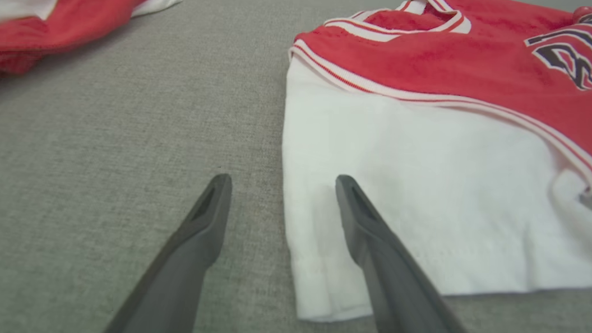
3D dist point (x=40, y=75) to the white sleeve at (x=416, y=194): 23.3 cm
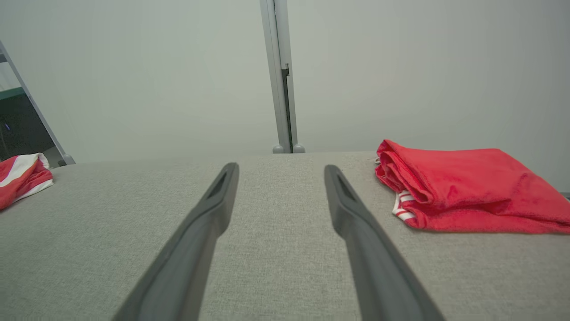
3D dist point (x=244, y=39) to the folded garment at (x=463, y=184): 60.0 cm
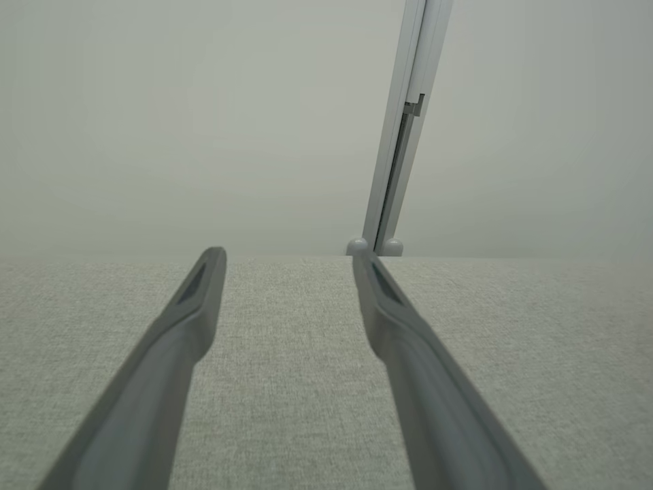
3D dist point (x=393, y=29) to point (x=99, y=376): 54.8 cm
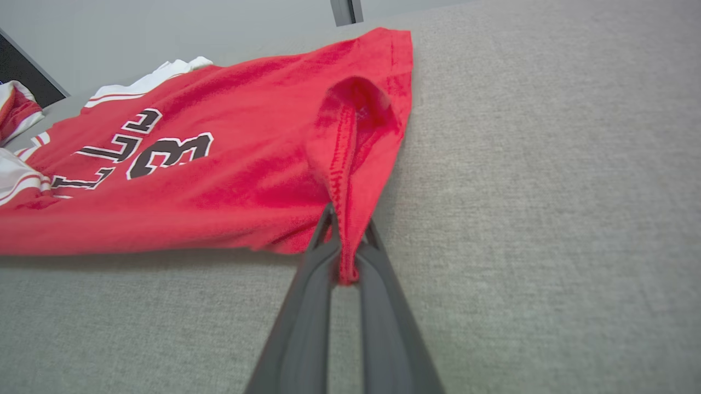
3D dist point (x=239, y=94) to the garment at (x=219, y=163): 8.8 cm
